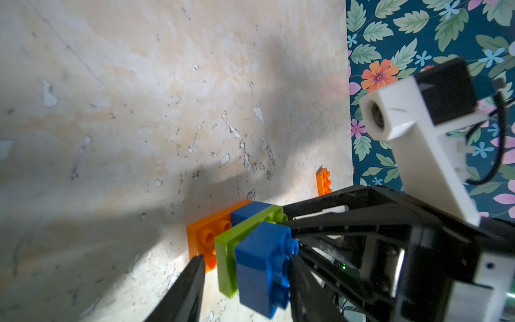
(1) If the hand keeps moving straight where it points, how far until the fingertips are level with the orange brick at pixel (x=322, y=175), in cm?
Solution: 20.8 cm more.
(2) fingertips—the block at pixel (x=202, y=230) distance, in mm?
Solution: approx 39 mm
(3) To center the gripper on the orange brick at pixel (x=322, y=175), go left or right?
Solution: Looks like right.
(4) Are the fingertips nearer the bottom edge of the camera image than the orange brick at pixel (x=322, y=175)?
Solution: Yes.
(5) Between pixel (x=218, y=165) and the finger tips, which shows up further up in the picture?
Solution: Pixel (x=218, y=165) is further up in the picture.
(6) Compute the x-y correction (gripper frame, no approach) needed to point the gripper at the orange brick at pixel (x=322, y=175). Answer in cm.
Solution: You'd move 12.9 cm to the right and 7.2 cm down.
